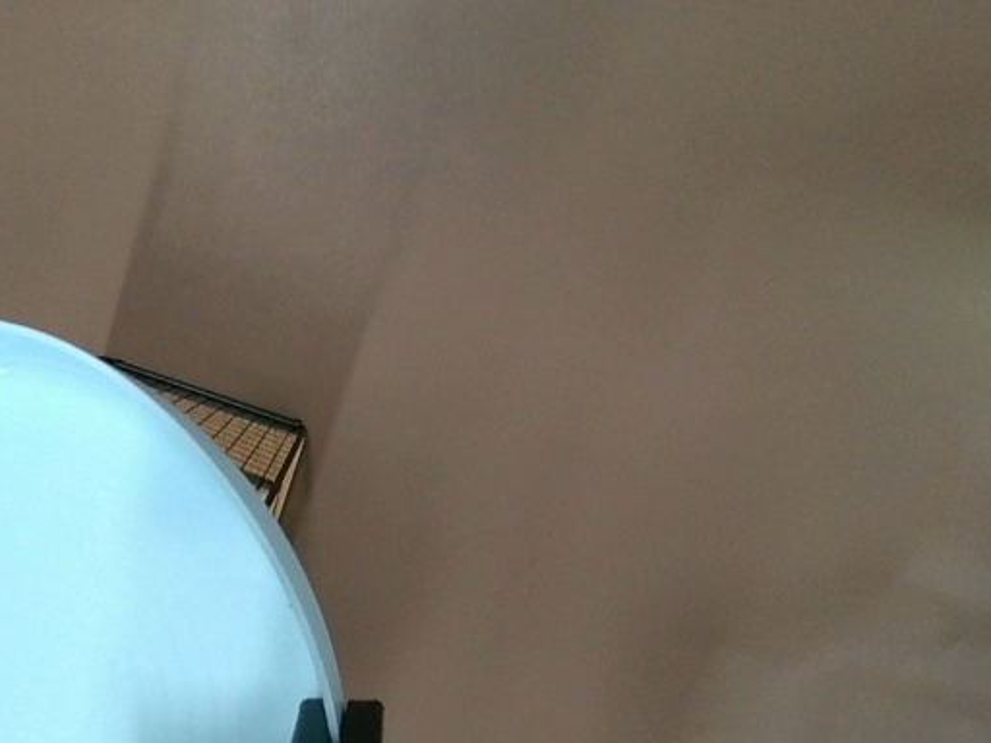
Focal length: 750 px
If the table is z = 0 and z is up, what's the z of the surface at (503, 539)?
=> 0.0 centimeters
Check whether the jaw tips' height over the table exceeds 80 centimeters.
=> nope
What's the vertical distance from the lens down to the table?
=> 54.6 centimeters
